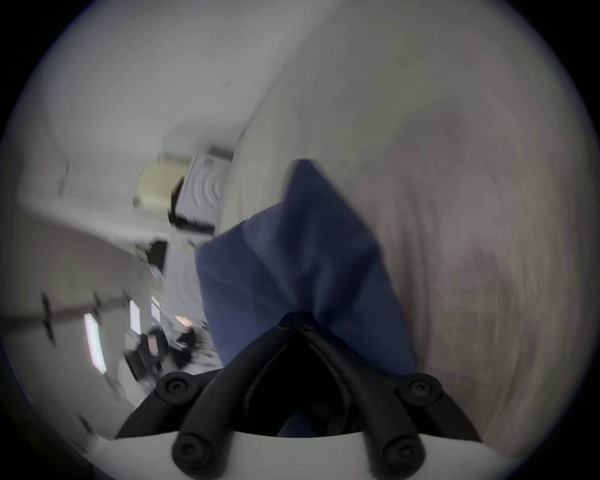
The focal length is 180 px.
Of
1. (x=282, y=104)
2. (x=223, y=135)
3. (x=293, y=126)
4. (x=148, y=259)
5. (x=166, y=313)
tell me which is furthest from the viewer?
(x=223, y=135)

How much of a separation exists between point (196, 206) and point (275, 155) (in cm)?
109.7

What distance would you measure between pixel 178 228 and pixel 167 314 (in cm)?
57.5

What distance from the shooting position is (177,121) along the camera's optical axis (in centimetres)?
94.4

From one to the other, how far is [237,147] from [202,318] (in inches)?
46.89

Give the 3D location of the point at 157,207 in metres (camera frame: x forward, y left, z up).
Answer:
(1.286, 1.320, 0.309)

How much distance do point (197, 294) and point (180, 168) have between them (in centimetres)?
112.8

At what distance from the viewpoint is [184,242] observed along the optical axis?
1.017m

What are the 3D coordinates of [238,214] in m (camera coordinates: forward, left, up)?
(0.427, 0.155, 0.064)

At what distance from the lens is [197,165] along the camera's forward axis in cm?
115.2

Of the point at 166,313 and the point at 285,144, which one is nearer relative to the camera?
the point at 285,144

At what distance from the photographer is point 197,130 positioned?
3.537 ft

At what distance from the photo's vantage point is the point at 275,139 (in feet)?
0.873

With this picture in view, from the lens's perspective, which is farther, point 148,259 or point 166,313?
point 148,259

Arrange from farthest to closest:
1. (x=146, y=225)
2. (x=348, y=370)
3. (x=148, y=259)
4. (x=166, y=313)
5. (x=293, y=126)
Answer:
(x=146, y=225)
(x=148, y=259)
(x=166, y=313)
(x=293, y=126)
(x=348, y=370)

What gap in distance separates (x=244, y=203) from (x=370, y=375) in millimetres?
392

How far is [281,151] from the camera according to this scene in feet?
0.751

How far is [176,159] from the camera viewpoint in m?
1.376

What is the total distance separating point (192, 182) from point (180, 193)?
0.420 feet

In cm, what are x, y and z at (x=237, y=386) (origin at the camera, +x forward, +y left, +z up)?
(4.7, 2.2, -5.2)

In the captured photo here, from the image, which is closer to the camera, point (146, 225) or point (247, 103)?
point (247, 103)

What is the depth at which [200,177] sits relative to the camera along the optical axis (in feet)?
3.772

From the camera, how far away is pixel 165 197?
1.189m
